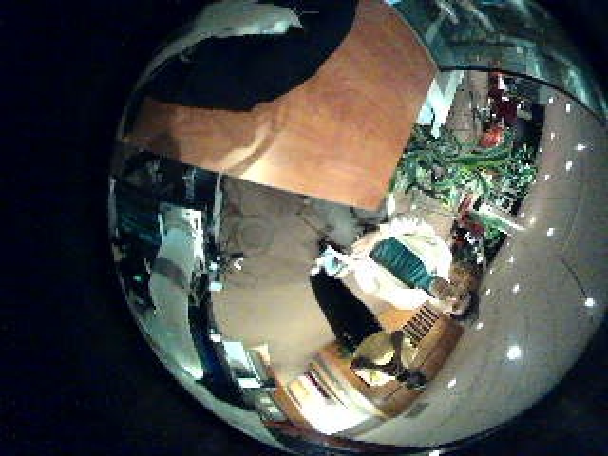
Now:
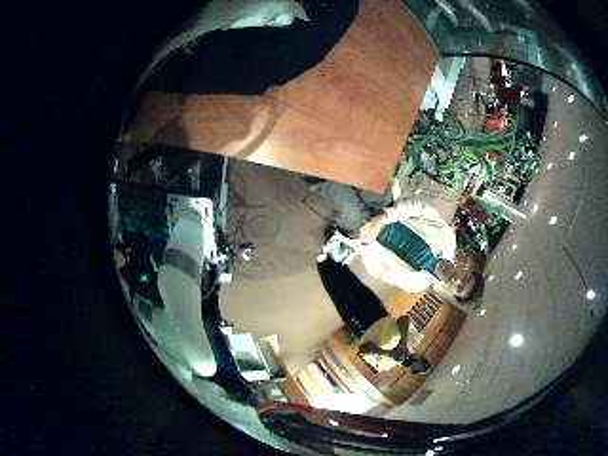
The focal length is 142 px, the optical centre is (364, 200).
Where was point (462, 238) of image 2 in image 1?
[459, 252]
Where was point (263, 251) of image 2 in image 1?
[255, 261]
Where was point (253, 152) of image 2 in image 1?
[246, 171]
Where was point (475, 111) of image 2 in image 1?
[472, 126]
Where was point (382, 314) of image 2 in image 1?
[376, 329]
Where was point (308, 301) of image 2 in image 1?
[300, 313]
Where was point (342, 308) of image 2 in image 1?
[335, 324]
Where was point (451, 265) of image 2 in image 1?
[445, 282]
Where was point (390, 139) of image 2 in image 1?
[383, 157]
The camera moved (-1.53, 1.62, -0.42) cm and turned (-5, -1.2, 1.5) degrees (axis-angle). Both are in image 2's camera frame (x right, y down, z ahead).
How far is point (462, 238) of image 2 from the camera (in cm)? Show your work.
In image 1: (459, 252)
Lens distortion: too large to triangulate
Estimated depth ≈ 545.9 cm
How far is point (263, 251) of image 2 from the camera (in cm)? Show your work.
In image 1: (255, 261)
Lens distortion: too large to triangulate
Estimated depth ≈ 104.2 cm
